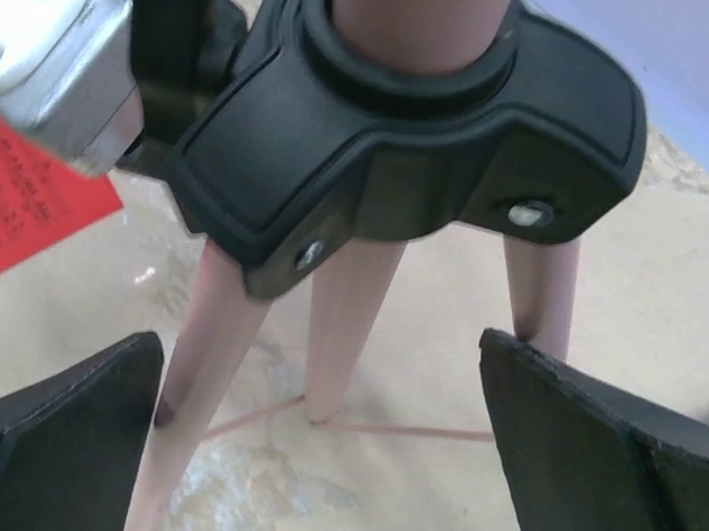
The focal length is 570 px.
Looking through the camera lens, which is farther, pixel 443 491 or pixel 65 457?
pixel 443 491

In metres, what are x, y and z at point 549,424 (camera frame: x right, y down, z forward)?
(0.036, 0.029, 0.106)

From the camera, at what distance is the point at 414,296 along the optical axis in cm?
38.8

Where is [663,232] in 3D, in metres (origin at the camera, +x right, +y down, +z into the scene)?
(0.227, -0.024, 0.428)

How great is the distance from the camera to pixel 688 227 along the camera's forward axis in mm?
431

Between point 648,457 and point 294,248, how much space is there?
5.8cm

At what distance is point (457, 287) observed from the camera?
39.4 centimetres

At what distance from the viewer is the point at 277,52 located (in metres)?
0.096

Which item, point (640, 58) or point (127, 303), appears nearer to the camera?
point (127, 303)

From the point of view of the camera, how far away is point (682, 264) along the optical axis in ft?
1.372

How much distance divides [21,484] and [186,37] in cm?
10.0

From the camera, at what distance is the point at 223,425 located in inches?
13.47

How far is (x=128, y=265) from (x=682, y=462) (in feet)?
1.193

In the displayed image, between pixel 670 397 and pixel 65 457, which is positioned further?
pixel 670 397

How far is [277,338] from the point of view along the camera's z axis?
1.205ft

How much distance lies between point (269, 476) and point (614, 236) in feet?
0.965

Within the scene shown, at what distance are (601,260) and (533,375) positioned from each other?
33.1cm

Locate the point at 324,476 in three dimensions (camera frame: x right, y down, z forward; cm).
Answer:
(-1.8, 12.7, 33.7)

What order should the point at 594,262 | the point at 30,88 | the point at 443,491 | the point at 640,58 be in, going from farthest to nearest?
the point at 640,58
the point at 594,262
the point at 443,491
the point at 30,88

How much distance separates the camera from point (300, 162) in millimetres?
90

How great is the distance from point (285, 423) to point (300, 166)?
28.2 cm

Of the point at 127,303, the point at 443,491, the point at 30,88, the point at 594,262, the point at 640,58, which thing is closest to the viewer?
the point at 30,88

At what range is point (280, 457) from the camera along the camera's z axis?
33.8cm
